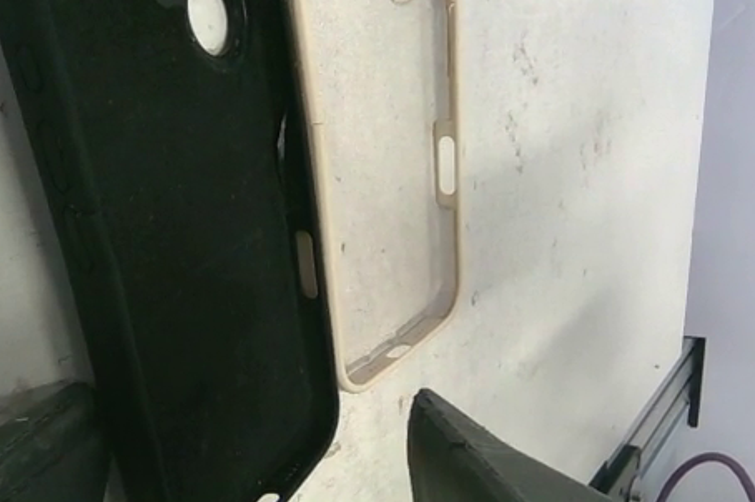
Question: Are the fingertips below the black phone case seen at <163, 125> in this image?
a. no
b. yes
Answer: b.

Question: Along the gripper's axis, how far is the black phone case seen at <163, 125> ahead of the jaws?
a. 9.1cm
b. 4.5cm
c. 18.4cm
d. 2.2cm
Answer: b.

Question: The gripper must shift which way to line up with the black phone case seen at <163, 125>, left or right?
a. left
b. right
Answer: a.

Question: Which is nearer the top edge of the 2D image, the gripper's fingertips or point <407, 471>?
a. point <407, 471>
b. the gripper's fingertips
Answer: b.

